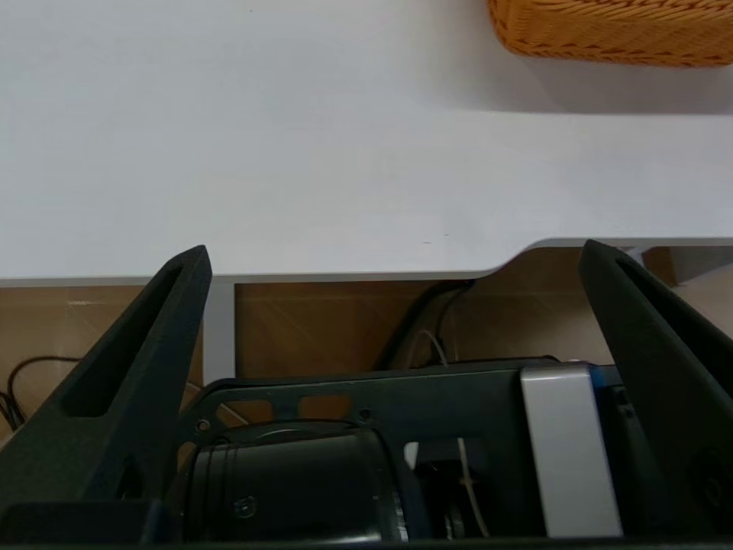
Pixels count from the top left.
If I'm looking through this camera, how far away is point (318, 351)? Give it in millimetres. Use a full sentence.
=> Measured from the camera, point (318, 351) is 903 millimeters away.
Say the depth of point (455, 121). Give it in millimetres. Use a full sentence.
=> From the look of it, point (455, 121) is 385 millimeters from the camera.
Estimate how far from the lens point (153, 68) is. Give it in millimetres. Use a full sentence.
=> Point (153, 68) sits 355 millimeters from the camera.
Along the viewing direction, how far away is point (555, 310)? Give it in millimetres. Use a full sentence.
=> The distance from the camera to point (555, 310) comes out to 999 millimeters.
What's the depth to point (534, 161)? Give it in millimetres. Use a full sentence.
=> Relative to the camera, point (534, 161) sits at a depth of 385 millimeters.
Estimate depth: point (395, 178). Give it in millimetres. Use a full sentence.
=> The image puts point (395, 178) at a depth of 359 millimeters.
